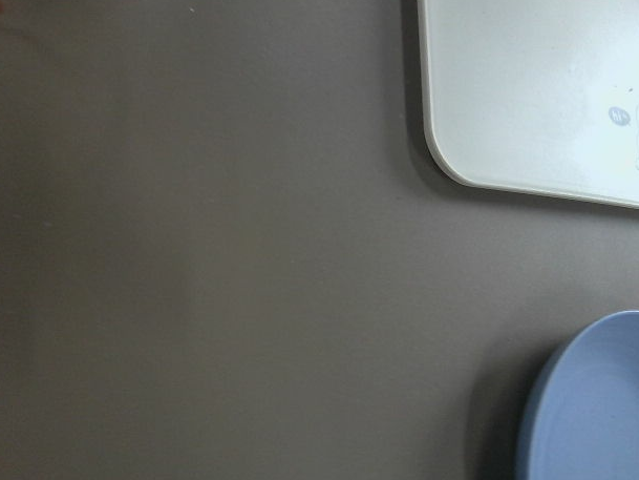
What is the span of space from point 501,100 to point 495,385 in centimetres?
18.9

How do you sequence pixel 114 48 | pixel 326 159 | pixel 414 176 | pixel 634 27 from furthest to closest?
pixel 634 27
pixel 414 176
pixel 326 159
pixel 114 48

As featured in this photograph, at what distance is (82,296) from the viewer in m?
0.209

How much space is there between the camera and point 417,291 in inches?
11.14

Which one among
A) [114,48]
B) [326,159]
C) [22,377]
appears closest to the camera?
[22,377]

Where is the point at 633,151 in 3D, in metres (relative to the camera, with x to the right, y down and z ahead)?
(0.252, -0.071, 0.389)

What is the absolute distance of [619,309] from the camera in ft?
1.175

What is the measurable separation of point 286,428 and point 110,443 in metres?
0.079

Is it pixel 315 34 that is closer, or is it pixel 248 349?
pixel 248 349

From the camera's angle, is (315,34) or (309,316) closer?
(309,316)

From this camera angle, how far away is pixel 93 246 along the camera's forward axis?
0.214 m

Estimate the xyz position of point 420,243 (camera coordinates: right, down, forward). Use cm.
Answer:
(6.0, 0.2, 28.9)

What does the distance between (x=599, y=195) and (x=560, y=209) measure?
38 mm

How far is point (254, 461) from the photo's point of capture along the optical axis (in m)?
0.229

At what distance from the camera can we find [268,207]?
250 millimetres

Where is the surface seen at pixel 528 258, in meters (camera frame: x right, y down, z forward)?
(0.139, 0.013, 0.325)

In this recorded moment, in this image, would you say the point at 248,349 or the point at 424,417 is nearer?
the point at 248,349

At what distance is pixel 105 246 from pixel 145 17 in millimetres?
113

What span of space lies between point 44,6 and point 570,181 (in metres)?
0.337

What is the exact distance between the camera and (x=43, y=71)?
215mm

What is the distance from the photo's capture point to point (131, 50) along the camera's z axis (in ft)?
0.762

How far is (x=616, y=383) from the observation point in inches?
13.24

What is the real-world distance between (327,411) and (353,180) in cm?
12.4
